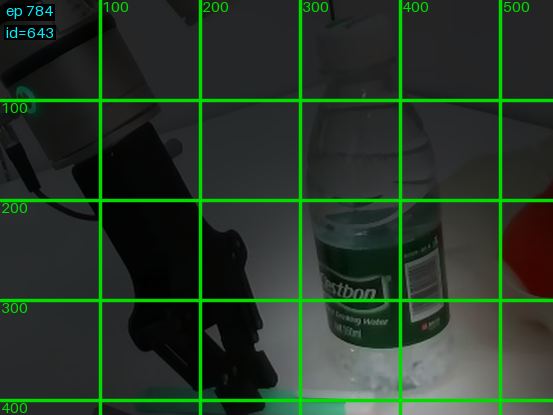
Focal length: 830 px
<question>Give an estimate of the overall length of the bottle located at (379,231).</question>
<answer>Approx. 17.5 cm</answer>
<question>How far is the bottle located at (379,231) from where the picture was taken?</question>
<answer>Approx. 37.1 cm</answer>
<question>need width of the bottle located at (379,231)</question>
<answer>Approx. 5.7 cm</answer>
